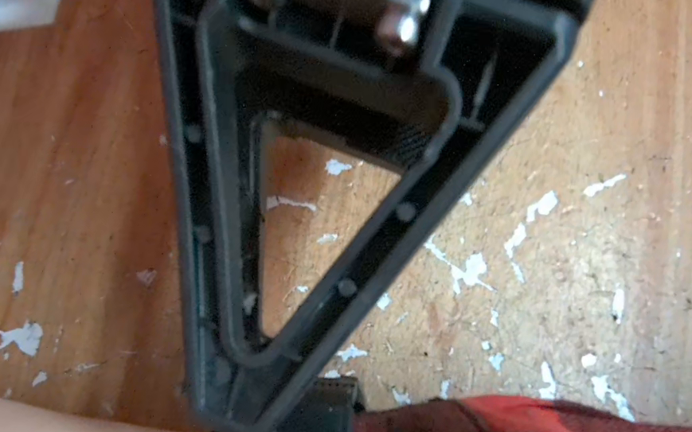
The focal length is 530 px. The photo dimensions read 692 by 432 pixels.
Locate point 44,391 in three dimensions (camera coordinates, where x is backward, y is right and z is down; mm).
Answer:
(-170, -101, 55)

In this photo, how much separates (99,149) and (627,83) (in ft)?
0.709

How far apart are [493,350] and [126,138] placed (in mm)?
156

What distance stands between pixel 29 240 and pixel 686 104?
26.6cm

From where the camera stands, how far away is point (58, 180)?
0.648 ft

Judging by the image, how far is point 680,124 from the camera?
0.236 meters

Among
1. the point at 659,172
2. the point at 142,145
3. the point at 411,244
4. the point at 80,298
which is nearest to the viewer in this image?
the point at 411,244

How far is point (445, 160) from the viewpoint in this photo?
3.70 inches

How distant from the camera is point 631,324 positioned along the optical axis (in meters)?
0.202

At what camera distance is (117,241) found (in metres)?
0.191

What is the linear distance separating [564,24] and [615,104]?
0.168m

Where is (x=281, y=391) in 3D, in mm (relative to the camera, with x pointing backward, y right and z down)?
(-95, -12, 30)

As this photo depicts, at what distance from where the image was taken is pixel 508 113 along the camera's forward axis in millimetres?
90

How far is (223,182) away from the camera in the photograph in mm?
95

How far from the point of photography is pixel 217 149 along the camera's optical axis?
9.7 cm

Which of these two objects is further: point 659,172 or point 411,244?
point 659,172

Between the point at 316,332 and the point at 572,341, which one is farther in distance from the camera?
the point at 572,341

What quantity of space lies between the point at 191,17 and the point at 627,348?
0.604 ft

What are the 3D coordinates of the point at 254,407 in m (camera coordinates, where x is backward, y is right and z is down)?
(-0.096, -0.017, 0.034)

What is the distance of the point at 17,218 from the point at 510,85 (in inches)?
6.92

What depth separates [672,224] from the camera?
21.9 centimetres

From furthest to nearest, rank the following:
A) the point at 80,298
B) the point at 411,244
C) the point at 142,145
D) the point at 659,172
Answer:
the point at 659,172 → the point at 142,145 → the point at 80,298 → the point at 411,244

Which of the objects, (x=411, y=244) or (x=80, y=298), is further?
(x=80, y=298)
